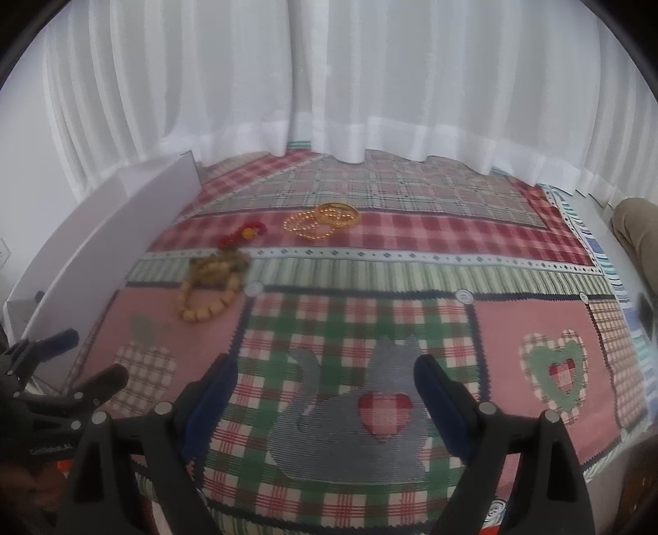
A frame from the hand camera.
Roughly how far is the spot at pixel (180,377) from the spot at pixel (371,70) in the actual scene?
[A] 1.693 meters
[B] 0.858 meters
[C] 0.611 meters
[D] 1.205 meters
C

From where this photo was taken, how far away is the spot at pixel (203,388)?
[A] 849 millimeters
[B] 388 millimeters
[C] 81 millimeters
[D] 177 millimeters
C

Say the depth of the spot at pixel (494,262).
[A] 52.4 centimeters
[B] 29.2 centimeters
B

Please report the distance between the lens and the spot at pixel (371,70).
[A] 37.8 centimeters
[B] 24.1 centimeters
A

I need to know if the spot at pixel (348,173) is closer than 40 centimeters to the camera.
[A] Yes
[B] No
B

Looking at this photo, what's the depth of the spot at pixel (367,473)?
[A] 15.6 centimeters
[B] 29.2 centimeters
A

